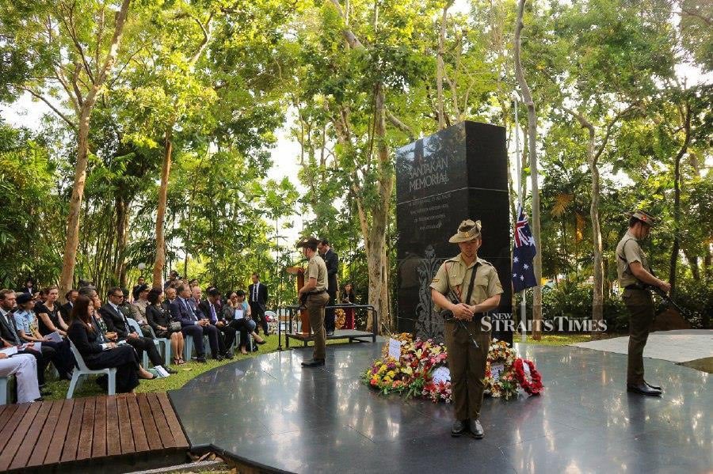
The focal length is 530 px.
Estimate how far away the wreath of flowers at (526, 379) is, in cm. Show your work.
Edges: (517, 357), (539, 395)
Physical span ~ 42.8 cm
Span in pixels = sqrt((539 - 517)**2 + (395 - 357)**2) = 44 px
Distance from the camera = focal length * physical span / span in pixels = 530 * 42.8 / 44 = 515.5 cm
